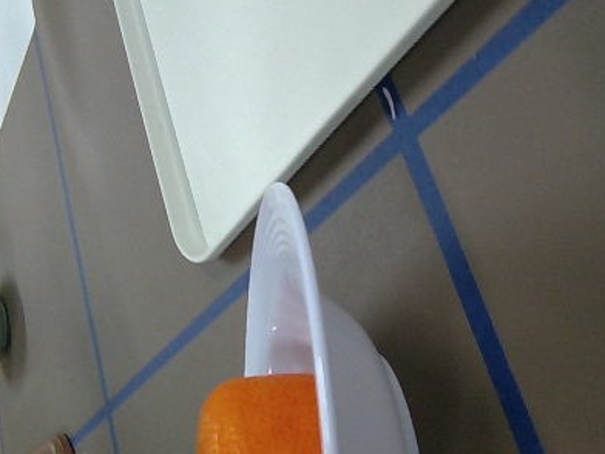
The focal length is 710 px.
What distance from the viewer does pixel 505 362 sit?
25.2 cm

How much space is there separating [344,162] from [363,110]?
0.026m

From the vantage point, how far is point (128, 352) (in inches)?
21.38

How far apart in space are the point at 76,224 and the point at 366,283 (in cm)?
39.7

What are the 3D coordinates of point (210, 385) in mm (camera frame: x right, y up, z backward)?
(-56, -97, -435)

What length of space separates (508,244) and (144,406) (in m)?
0.352

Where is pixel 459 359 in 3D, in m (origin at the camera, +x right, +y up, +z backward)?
(0.059, -0.050, -0.270)

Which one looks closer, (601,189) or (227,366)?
(601,189)

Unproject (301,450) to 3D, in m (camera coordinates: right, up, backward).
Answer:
(0.000, -0.062, -0.196)

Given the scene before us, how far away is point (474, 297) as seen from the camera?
10.37 inches

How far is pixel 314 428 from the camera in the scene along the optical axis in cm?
19.9

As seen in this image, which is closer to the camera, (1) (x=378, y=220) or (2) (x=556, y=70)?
(2) (x=556, y=70)

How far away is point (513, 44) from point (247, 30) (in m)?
0.176

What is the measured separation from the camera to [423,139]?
0.283 metres

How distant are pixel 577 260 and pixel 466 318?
5.1cm

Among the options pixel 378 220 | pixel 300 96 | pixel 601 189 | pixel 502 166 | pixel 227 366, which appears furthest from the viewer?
pixel 227 366

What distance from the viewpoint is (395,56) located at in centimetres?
28.0

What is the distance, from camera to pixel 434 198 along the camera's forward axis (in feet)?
0.914

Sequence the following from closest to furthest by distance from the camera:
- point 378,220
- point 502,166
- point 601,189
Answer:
point 601,189 < point 502,166 < point 378,220

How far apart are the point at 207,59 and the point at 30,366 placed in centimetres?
50.2

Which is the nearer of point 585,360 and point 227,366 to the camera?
point 585,360

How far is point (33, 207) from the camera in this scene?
2.474 ft

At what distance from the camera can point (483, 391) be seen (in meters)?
0.260
